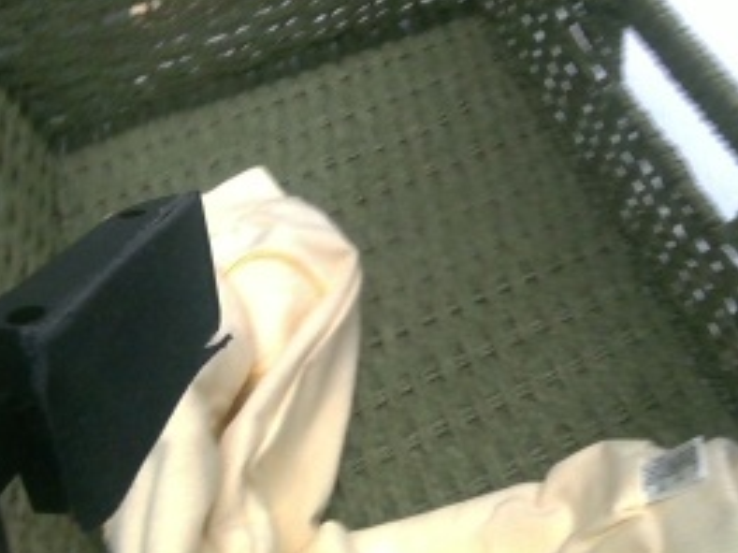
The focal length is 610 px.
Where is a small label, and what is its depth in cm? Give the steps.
Position in the image: (674, 470)
Endpoints: (643, 485), (699, 454)
Apparent size = √((699 - 643)² + (485 - 454)²) = 64 px
True size ≈ 2.0 cm
Depth = focal length × true size / apparent size = 610 × 2.0 / 64 = 19.1 cm
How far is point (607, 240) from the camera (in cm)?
28.3
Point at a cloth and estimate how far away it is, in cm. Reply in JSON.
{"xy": [265, 419], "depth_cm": 20.6}
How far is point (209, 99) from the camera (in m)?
0.33
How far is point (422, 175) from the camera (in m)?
0.30
